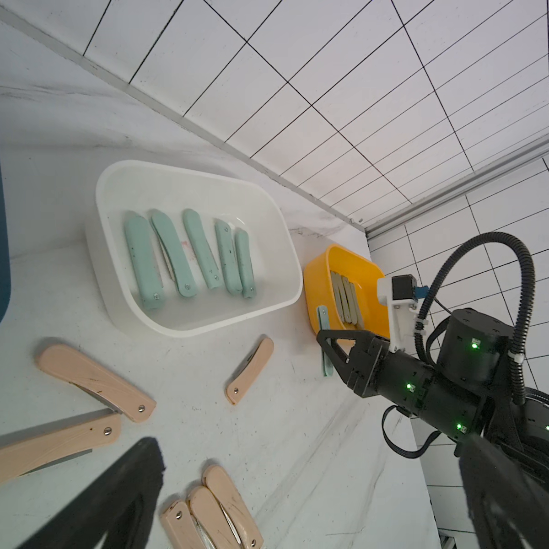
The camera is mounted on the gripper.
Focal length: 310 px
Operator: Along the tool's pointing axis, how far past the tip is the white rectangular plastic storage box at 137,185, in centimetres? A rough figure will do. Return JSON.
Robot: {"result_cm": 26}
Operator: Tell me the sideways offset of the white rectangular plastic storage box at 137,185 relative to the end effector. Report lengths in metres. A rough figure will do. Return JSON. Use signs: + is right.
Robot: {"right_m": -0.17}
